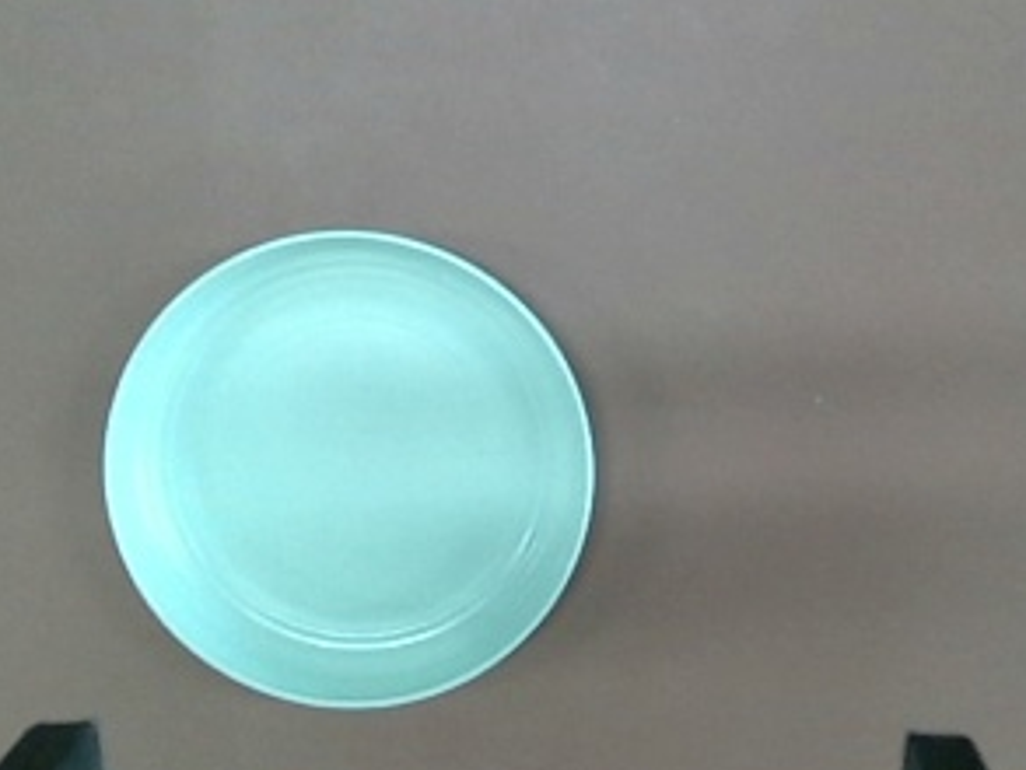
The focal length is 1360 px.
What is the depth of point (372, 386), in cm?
56.7
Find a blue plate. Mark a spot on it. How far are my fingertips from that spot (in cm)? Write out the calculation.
Where the fingertips would meet: pixel (514, 761), depth ≈ 16.4 cm
Blue plate: pixel (351, 446), depth ≈ 56.9 cm
Forward = object depth − fingertip depth = 56.9 − 16.4 = 40.5 cm
Right of the fingertips ≈ -9.5 cm
Down from the fingertips ≈ 1.5 cm
Straight-line distance = √(forward² + right² + down²) = √(40.5² + (-9.5)² + 1.5²) = 41.6 cm
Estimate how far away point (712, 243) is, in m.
0.57
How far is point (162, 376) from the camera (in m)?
0.56
